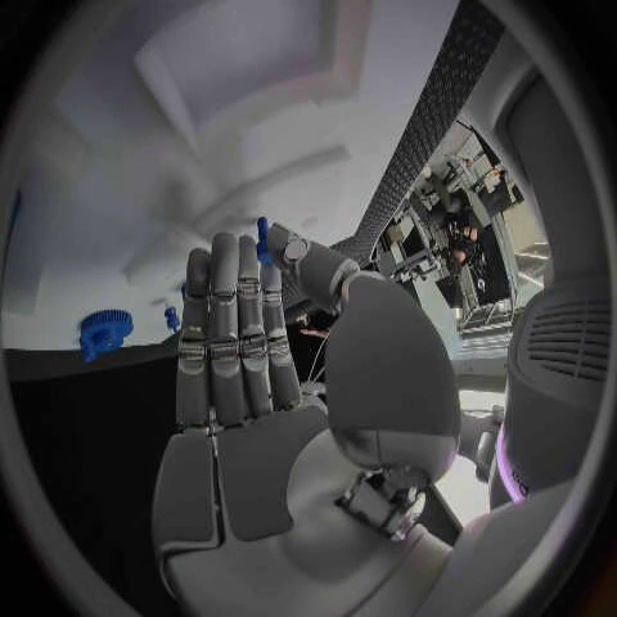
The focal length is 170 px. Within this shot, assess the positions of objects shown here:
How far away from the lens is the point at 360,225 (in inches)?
9.72

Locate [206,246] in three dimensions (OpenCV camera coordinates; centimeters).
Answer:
(-7.6, -3.8, 11.8)

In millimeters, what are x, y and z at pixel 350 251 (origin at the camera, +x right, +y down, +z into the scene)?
(95, -94, 343)

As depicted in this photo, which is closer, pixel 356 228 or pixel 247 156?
pixel 247 156

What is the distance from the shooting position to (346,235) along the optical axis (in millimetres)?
250

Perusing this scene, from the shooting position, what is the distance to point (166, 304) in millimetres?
158

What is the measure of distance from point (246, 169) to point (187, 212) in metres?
0.042

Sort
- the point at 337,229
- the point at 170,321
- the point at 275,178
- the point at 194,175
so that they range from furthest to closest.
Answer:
the point at 337,229 → the point at 170,321 → the point at 275,178 → the point at 194,175

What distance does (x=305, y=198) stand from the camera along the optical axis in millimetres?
127

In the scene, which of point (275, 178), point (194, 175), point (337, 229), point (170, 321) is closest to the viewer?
point (194, 175)

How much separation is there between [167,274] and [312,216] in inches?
5.45

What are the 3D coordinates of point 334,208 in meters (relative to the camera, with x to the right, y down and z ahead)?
(0.031, -0.080, 0.162)

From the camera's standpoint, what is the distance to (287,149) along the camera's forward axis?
81 mm

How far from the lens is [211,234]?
111 mm

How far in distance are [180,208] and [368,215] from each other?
22.5 centimetres

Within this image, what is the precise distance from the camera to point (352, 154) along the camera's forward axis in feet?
0.337

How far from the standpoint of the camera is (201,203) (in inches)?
3.37

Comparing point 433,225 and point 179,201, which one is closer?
point 179,201

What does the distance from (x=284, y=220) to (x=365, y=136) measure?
0.083 metres

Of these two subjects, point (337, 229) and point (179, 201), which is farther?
point (337, 229)

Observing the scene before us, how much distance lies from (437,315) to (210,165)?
412.9 cm

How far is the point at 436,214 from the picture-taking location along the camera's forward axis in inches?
71.74
